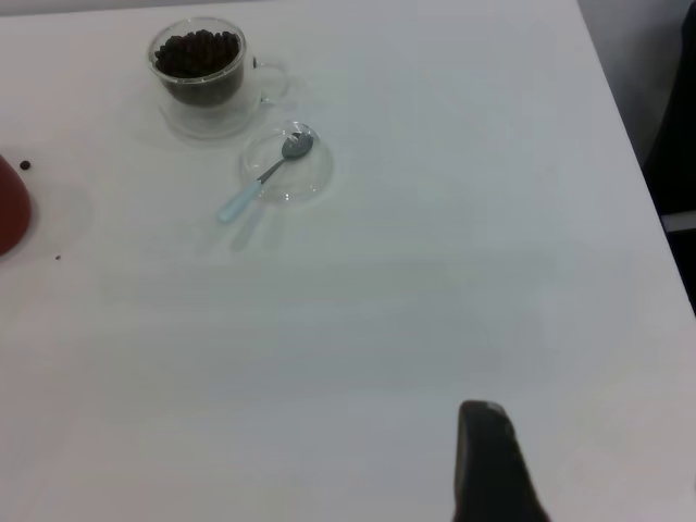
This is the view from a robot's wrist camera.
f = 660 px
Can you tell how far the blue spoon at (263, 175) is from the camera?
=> ~59.2 centimetres
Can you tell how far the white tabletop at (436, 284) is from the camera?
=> ~53.1 centimetres
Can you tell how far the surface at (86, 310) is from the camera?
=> ~52.9 centimetres
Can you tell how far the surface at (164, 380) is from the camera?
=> ~49.6 centimetres
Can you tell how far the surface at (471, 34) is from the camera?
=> ~68.3 centimetres
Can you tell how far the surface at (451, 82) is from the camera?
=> ~64.8 centimetres
